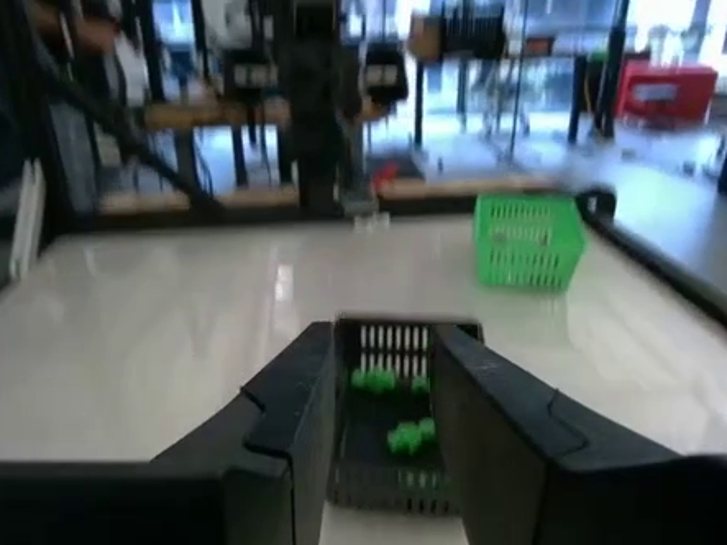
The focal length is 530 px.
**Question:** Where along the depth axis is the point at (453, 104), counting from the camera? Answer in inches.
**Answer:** ~152.1 in

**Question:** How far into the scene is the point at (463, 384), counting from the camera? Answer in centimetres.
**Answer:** ~8.6 cm

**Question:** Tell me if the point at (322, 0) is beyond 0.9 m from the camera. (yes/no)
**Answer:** no

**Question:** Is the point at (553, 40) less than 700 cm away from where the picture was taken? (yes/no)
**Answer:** yes

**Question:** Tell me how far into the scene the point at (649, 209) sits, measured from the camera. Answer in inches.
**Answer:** ~126.9 in

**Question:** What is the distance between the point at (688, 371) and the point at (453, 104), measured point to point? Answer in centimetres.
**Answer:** ~365.2 cm

